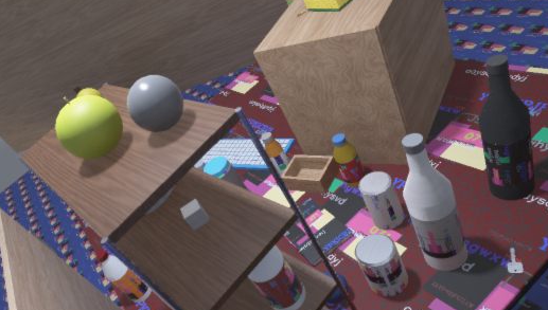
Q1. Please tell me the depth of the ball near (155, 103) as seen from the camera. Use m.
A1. 0.471 m.

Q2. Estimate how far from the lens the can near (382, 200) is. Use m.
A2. 0.889 m.

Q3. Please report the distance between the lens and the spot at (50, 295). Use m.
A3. 1.206 m.

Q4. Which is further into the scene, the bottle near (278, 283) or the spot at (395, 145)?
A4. The spot at (395, 145).

